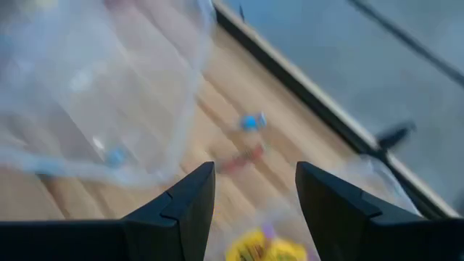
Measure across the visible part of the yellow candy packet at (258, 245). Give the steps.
Real size ≈ 10.1 cm
Edge pixels: (231, 245), (300, 245)
Size in the image = 300 − 231 = 69 px
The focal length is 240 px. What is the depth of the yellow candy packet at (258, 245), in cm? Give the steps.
Depth = focal length × real size ÷ size in the image = 240 × 10.1 ÷ 69 = 35.1 cm
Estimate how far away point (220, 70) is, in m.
0.437
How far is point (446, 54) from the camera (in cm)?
148.3
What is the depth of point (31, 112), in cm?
40.2
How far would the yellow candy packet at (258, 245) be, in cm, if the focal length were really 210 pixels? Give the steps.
Depth = focal length × real size ÷ size in the image = 210 × 10.1 ÷ 69 = 30.7 cm
